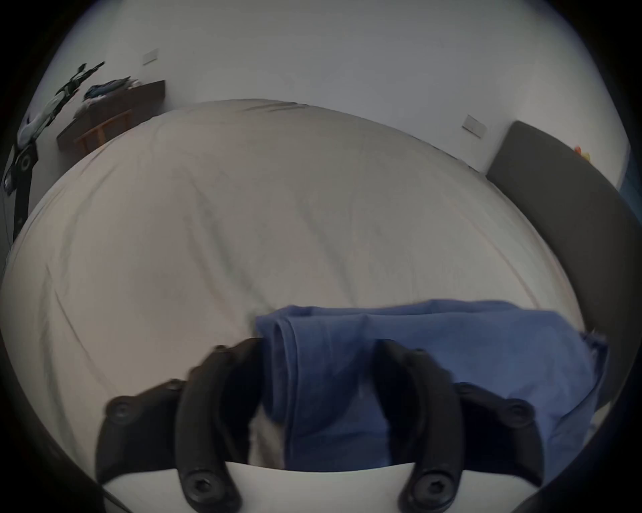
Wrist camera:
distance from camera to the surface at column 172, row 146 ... 9.3 in.
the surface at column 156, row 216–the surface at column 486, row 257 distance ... 14.9 in.
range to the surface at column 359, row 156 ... 12.0 in.
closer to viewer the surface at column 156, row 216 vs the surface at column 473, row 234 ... The surface at column 156, row 216.
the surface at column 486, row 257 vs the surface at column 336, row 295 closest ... The surface at column 336, row 295.
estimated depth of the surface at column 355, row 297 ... 4.8 in.
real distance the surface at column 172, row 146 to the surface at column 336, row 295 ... 14.9 in.
